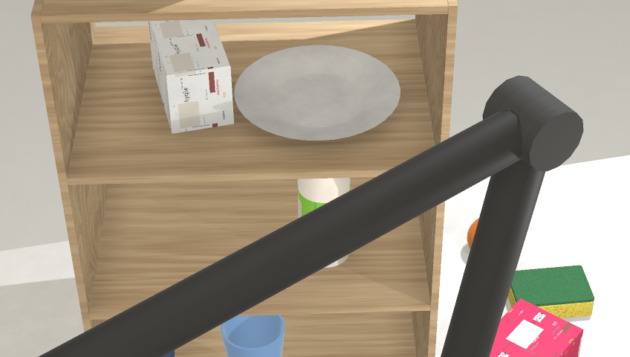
Range to the sponge at (554, 290)? I need it in metres.
Somewhere near 1.73 m.

From the camera, how far is the point at (435, 239)? I need it in metres.
Roughly 1.41 m.

Nearer to camera: the plate at (317, 92), or the point at (19, 222)?
the plate at (317, 92)

Please give distance of the plate at (317, 92) from the sponge at (554, 290). I need it in metres.
Estimated: 0.48 m.

